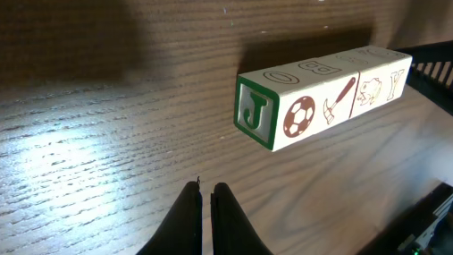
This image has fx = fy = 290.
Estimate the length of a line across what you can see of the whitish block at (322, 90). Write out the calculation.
Real size ≈ 3.9 cm
Edge pixels: (315, 58), (330, 126)
Size in pixels = √((330 − 315)² + (126 − 58)²) = 70 px
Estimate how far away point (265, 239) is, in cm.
22.0
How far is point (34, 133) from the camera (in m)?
0.10
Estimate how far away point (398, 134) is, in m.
0.30
